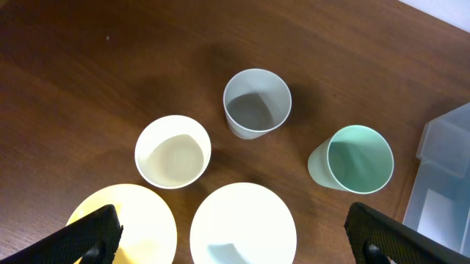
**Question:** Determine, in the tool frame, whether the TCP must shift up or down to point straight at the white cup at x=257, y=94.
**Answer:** Down.

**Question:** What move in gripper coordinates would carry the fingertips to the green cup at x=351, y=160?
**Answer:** 16.0 cm to the right / 10.6 cm down / 20.8 cm forward.

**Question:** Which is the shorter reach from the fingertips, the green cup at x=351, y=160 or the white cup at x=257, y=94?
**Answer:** The white cup.

